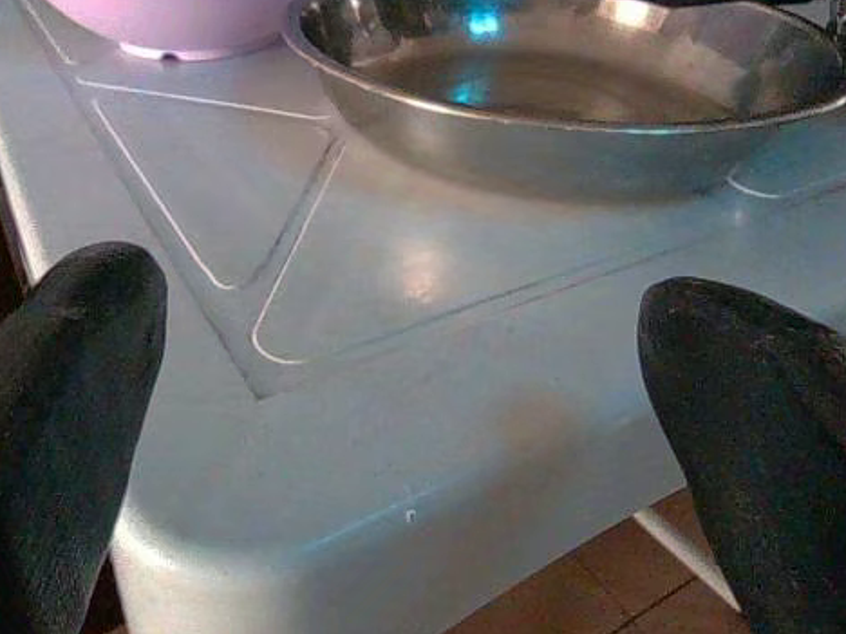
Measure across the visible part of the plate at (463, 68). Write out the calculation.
Physical size ≈ 12.4 cm
Opposite edges: (285, 37), (780, 125)
Size in pixels = √((780 − 285)² + (125 − 37)²) = 503 px
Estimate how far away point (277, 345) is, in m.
0.137
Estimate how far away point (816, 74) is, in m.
0.202
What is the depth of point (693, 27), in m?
0.247
